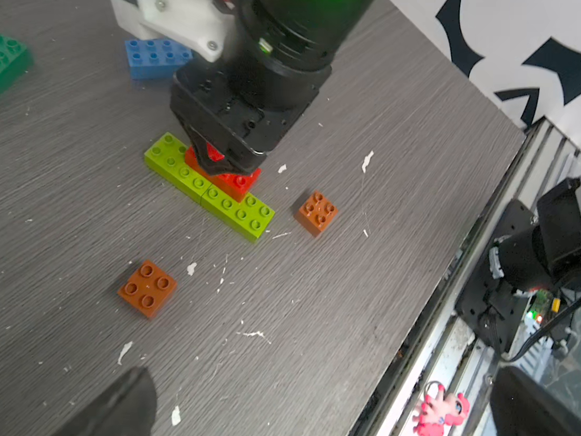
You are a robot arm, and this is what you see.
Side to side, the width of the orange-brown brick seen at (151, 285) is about 3.3 centimeters.
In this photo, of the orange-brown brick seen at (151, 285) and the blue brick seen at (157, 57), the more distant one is the blue brick.
